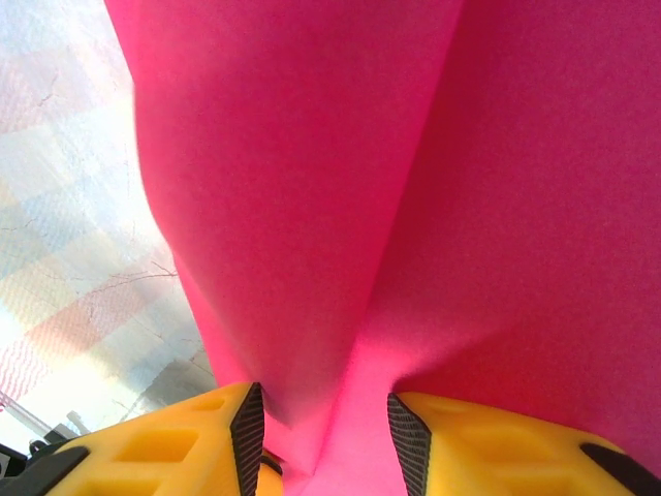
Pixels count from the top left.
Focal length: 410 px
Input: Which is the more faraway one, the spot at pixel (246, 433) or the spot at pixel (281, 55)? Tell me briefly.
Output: the spot at pixel (246, 433)
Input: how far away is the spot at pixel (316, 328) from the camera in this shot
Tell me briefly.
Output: It's 8.2 cm away.
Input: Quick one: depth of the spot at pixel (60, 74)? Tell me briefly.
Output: Depth: 9.2 cm.
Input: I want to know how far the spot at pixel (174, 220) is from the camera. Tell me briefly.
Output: Somewhere near 8.8 cm.
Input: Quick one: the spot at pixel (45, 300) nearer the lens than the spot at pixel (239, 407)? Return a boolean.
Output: false
